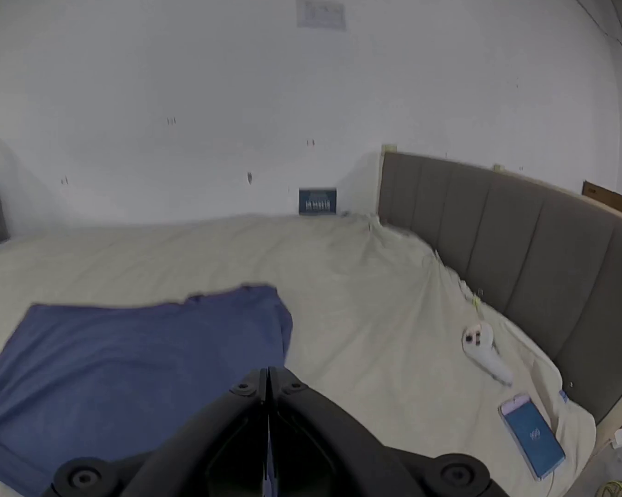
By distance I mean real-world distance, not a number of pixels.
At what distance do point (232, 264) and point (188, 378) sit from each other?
0.379 m

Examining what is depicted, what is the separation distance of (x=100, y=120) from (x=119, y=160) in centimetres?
23.3

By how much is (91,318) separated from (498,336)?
82.5 centimetres

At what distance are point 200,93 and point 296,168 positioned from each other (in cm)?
54.3

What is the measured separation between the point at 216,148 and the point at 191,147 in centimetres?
11.2

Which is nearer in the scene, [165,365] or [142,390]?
[142,390]

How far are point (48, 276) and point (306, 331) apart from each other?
78.9 centimetres

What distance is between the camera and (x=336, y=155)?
1154 millimetres

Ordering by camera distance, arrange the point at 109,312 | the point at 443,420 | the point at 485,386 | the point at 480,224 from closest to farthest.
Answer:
the point at 443,420
the point at 485,386
the point at 109,312
the point at 480,224

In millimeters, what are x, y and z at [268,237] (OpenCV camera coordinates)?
(-142, -37, 882)

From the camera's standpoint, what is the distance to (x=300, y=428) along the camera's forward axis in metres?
0.069

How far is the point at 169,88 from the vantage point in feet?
2.901

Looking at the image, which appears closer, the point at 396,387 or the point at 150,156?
the point at 396,387

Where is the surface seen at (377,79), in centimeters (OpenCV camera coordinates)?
(33.1, -77.8, 104.7)

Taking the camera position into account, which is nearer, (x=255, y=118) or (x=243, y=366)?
(x=243, y=366)

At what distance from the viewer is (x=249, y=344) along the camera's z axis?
1.310 feet

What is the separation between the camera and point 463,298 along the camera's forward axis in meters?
0.530

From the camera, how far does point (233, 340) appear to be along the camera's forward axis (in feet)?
1.330

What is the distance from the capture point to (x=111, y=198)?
3.265 feet

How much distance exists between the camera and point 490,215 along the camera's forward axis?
522 millimetres

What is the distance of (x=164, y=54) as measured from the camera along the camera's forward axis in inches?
32.06

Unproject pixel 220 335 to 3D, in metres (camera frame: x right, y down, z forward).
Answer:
(-0.153, 0.150, 0.414)

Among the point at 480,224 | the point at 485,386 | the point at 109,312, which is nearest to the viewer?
the point at 485,386
